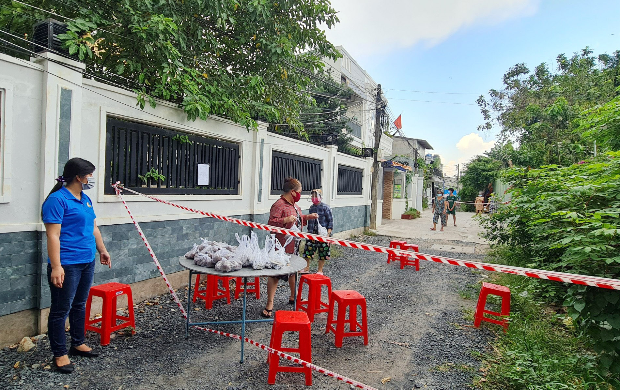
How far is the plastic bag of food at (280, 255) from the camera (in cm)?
363.7
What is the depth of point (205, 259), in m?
3.480
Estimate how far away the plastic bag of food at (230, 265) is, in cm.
327.3
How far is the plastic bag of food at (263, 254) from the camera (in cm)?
350.6
